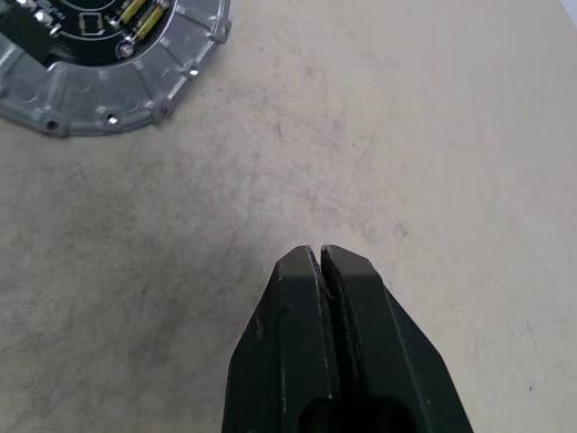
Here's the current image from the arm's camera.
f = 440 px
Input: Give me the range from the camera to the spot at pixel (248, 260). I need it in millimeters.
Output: 140
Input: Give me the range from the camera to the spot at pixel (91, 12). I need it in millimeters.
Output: 117
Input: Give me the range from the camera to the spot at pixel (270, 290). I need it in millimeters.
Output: 77
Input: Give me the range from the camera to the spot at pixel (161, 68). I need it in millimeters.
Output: 129
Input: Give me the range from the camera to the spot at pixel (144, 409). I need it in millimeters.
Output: 107
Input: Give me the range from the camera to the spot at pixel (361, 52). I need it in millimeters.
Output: 218
